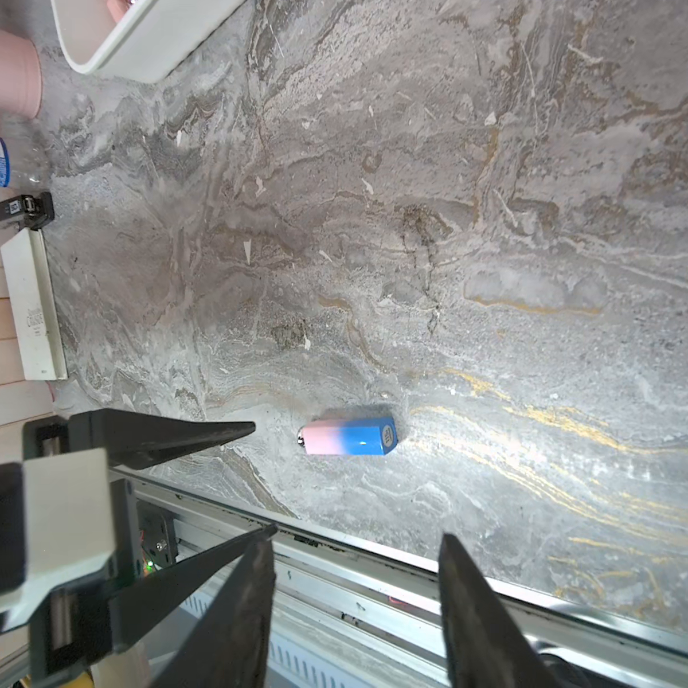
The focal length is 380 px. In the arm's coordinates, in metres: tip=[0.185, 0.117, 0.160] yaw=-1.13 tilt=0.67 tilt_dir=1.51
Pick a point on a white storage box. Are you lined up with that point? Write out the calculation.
White storage box: at (137, 49)
Where the gripper would land if lowered straight down: (514, 398)
Offset right in the image ≈ -0.282 m
Offset up in the image ≈ 0.223 m
Image right, in the arm's axes = (cos(yaw), sin(yaw)) = (cos(-1.13), sin(-1.13)) = (0.427, -0.904)
Image up, in the arm's axes = (-sin(yaw), cos(yaw)) = (0.904, 0.427)
Move = offset right · image right + offset up · image up = -0.282 · (0.427, -0.904) + 0.223 · (0.904, 0.427) = (0.081, 0.350) m
New position = tip + move = (0.185, 0.117) + (0.081, 0.350) = (0.266, 0.467) m
Length of the move = √(0.081² + 0.350²) = 0.359 m
Lined up (within 0.02 m)? 0.359 ≥ 0.02, so no
